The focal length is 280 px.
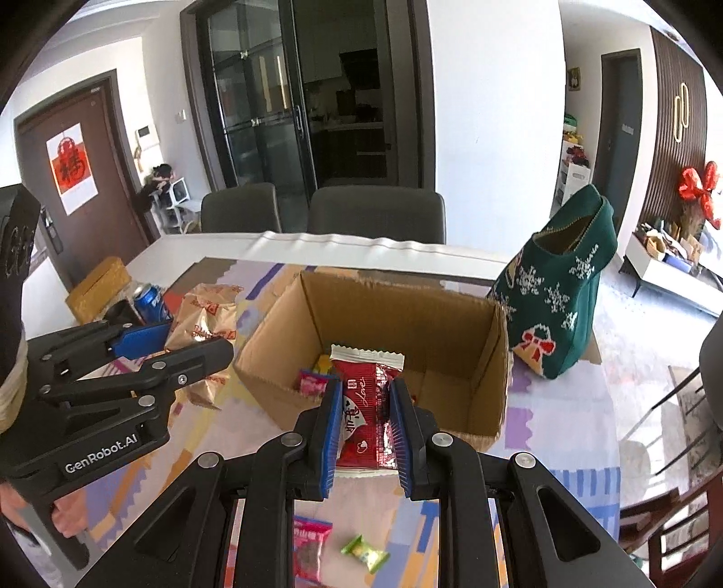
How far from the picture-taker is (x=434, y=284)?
524 millimetres

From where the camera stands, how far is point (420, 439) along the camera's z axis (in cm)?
7.6

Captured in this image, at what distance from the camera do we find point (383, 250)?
2.053ft

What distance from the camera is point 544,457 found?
0.257 metres

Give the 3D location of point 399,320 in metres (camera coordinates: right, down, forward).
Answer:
(0.038, 0.010, 0.313)

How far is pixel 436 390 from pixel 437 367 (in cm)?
3.0

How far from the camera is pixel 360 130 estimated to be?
2.769 meters

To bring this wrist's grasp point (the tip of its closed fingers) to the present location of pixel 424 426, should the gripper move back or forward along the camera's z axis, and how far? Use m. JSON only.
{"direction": "back", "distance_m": 0.044}

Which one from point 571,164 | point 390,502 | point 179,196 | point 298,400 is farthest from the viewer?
point 571,164

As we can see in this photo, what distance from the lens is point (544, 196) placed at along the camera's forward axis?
104.6 centimetres

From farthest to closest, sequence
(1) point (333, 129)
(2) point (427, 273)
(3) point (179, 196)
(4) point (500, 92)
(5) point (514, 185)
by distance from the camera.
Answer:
1. (1) point (333, 129)
2. (3) point (179, 196)
3. (5) point (514, 185)
4. (4) point (500, 92)
5. (2) point (427, 273)

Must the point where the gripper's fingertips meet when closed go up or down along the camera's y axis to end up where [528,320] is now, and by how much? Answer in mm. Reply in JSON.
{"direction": "up", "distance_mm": 26}

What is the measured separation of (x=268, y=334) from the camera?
0.896ft

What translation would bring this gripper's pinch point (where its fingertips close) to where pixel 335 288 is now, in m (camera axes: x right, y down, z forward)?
(-0.035, -0.062, 0.184)

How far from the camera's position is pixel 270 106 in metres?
1.248

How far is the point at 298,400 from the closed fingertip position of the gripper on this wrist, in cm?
10.1

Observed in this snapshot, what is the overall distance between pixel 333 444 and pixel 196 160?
2161 mm

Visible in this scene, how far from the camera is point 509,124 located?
88.3cm

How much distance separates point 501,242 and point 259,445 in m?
1.406

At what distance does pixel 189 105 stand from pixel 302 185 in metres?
1.074

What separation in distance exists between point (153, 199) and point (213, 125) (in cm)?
75.7

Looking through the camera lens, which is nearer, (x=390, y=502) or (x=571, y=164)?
(x=390, y=502)

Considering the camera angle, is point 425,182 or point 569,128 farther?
point 569,128

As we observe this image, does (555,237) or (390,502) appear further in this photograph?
(555,237)

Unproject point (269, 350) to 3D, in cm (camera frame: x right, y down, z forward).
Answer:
(-10.0, 4.1, 27.9)

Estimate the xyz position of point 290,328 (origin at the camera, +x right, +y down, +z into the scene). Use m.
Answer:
(-0.087, 0.020, 0.314)

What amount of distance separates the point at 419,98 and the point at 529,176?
61.5 cm
